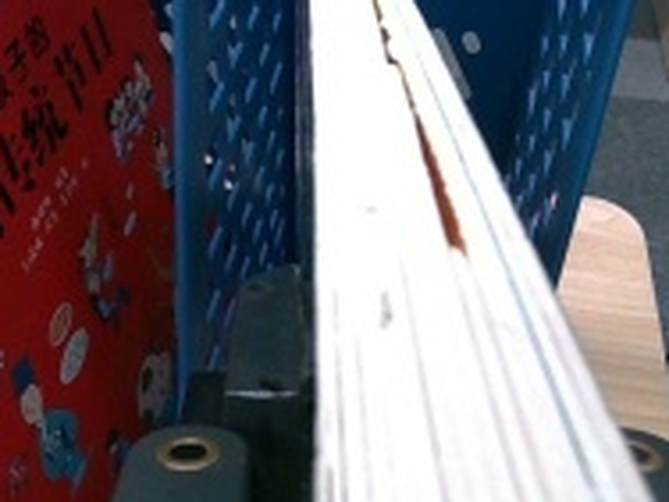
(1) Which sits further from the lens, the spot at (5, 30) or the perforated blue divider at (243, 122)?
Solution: The perforated blue divider at (243, 122).
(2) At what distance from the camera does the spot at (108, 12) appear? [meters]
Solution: 0.223 meters.
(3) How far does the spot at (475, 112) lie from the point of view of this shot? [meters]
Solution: 0.284 meters.
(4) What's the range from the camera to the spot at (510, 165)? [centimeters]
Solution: 27.4 centimeters.
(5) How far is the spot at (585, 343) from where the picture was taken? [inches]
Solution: 13.7 inches.
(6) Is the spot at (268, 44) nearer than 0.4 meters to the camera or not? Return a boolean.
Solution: True
